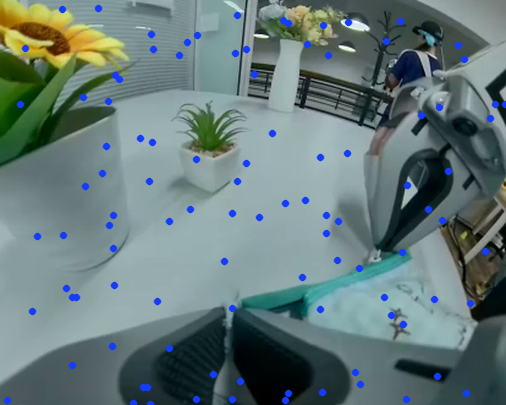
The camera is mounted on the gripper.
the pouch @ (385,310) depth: 10.9cm
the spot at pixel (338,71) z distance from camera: 233.1cm
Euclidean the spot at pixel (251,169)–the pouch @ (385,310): 21.2cm
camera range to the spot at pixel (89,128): 6.4cm
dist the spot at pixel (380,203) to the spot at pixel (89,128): 19.8cm
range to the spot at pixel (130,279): 10.7cm
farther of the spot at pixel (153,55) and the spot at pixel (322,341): the spot at pixel (153,55)
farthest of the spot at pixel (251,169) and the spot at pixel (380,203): the spot at pixel (251,169)
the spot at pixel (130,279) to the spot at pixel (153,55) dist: 127.6cm
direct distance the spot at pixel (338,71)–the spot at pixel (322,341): 324.1cm
